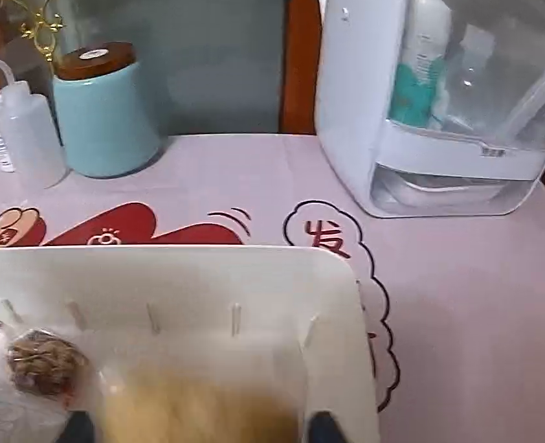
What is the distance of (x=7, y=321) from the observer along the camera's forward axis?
0.252 meters

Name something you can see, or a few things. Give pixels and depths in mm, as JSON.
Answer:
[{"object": "white bin", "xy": [334, 283], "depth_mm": 226}]

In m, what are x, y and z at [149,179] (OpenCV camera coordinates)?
(-0.128, -0.048, 0.407)

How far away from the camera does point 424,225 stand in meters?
0.390

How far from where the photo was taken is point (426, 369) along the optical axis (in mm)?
268

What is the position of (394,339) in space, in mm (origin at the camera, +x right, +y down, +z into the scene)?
(96, 85, 286)

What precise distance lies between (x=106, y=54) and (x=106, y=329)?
0.888ft

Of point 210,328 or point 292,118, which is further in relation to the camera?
point 292,118

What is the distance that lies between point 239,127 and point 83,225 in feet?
0.856

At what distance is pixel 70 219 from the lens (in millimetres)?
356

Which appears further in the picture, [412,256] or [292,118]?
[292,118]

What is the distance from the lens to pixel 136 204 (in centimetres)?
37.6

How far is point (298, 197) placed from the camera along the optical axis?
39.9 centimetres

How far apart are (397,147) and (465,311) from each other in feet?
0.489

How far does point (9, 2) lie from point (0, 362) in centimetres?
41.4

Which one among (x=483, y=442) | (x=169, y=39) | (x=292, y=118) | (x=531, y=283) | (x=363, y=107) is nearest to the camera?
(x=483, y=442)

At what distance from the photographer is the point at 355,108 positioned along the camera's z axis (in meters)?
0.338

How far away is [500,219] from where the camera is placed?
0.421 meters
